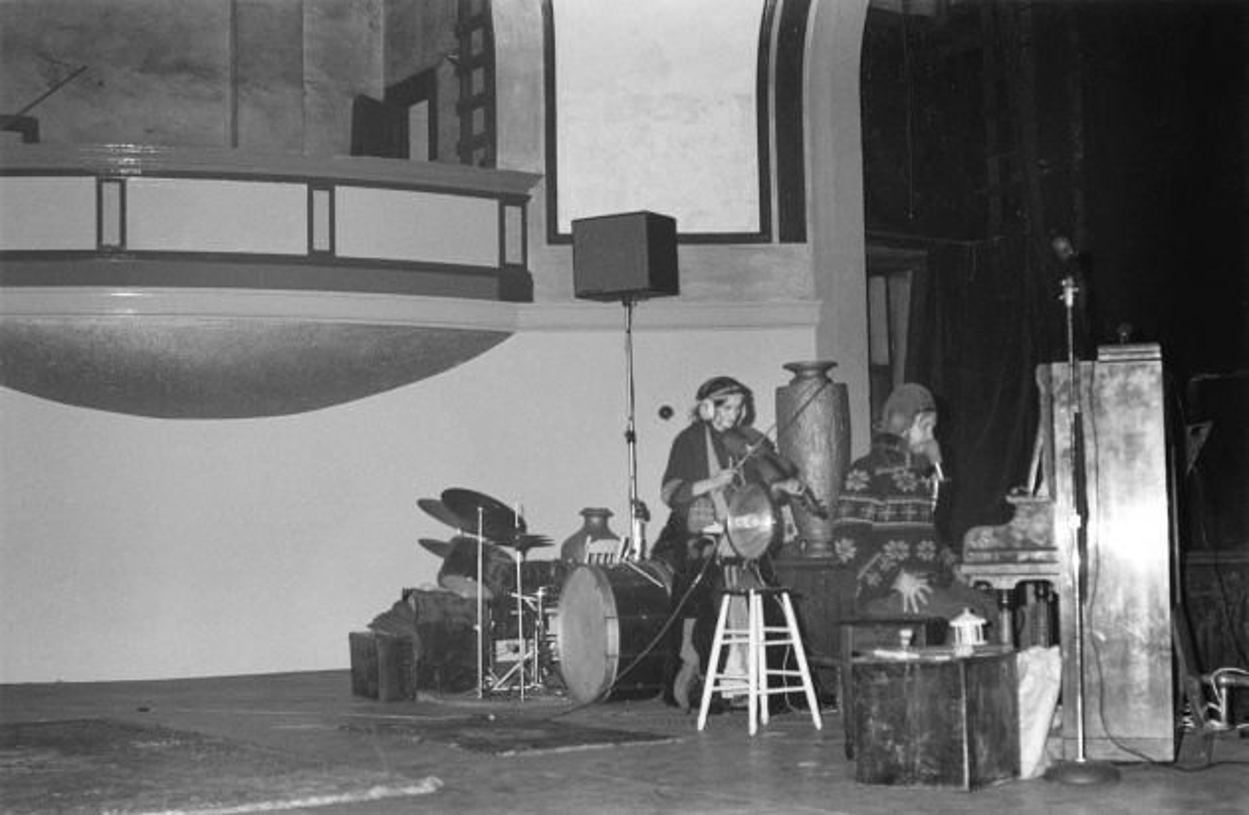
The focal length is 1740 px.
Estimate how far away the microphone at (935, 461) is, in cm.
717.2
